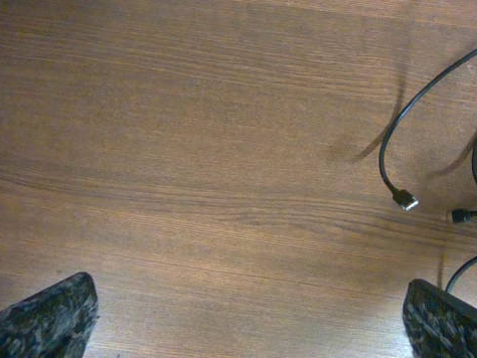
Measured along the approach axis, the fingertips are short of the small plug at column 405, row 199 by 261 mm.
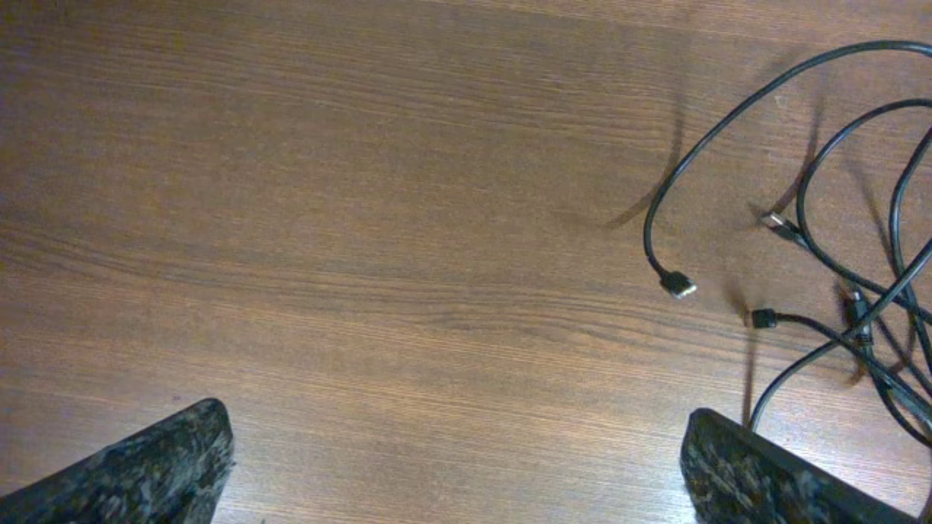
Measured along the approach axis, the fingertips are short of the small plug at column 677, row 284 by 269 mm.
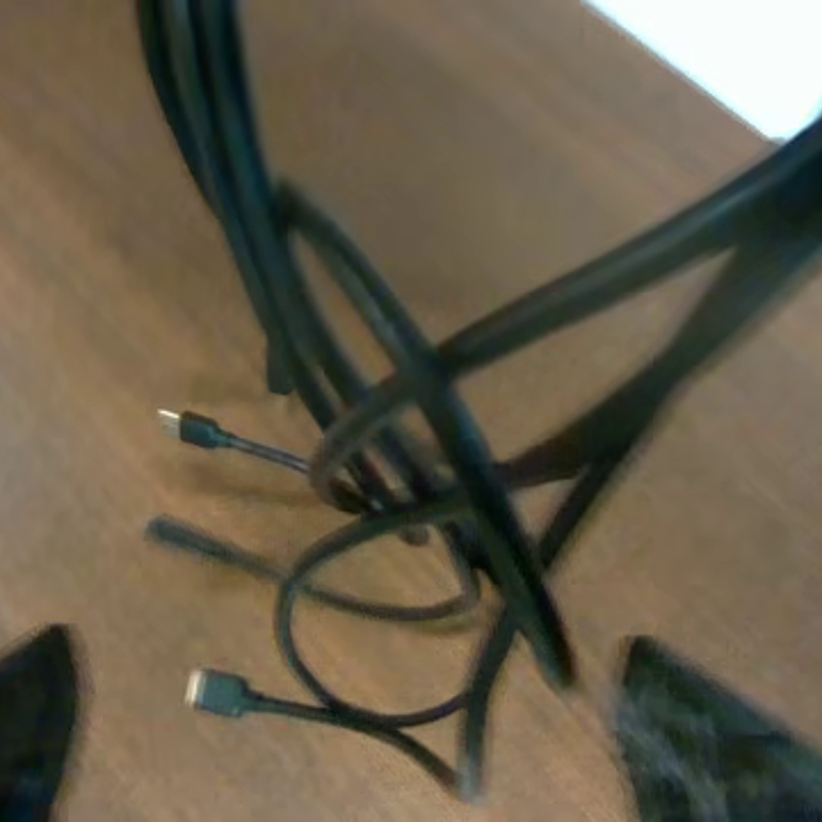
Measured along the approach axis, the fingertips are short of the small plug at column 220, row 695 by 192 mm.
